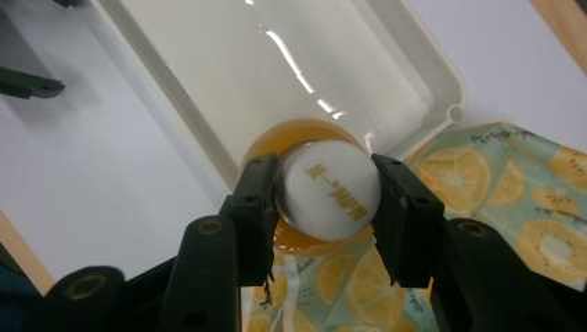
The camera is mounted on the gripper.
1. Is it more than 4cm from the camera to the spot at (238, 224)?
Yes
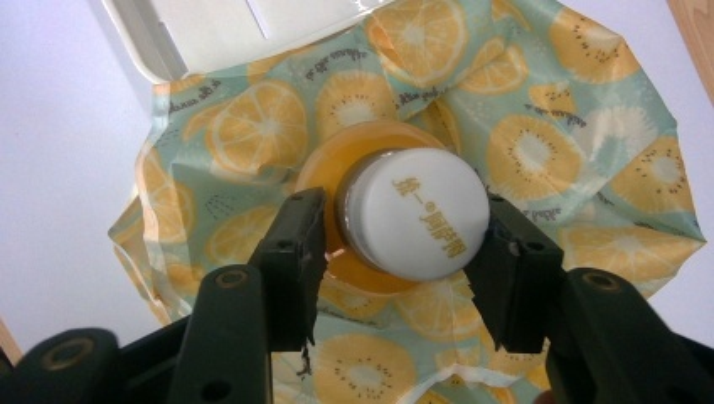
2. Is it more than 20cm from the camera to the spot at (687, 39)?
Yes
